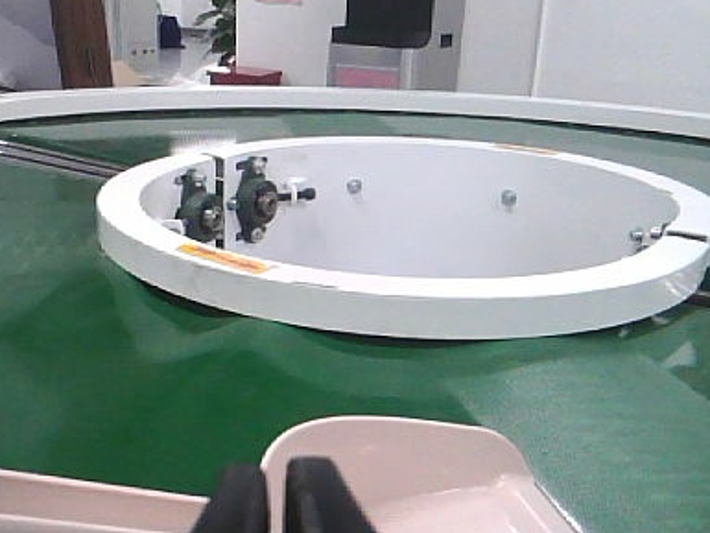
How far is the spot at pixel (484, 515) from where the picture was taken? The spot at pixel (484, 515) sits 43.9 cm from the camera.
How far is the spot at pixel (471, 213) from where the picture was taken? The spot at pixel (471, 213) sits 121.2 cm from the camera.
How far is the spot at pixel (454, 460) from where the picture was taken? The spot at pixel (454, 460) sits 45.2 cm from the camera.
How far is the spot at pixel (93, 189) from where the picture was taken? The spot at pixel (93, 189) sits 103.2 cm from the camera.
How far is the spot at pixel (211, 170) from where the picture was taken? The spot at pixel (211, 170) sits 104.0 cm from the camera.
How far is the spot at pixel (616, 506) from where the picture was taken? The spot at pixel (616, 506) sits 46.3 cm from the camera.
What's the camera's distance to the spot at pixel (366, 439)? Looking through the camera, the spot at pixel (366, 439) is about 42.3 cm away.
